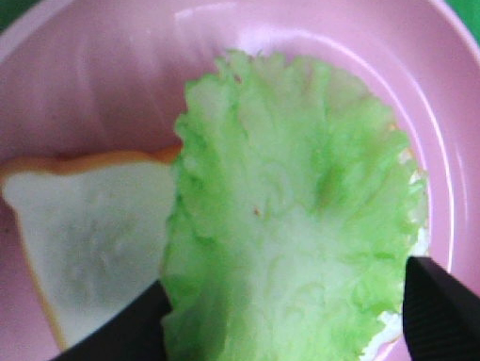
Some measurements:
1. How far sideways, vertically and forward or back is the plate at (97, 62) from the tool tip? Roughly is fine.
left 5cm, up 6cm and forward 2cm
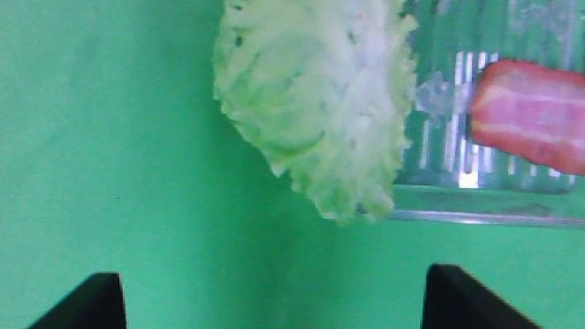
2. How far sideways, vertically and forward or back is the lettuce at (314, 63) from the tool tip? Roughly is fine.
right 2cm, up 3cm and forward 10cm
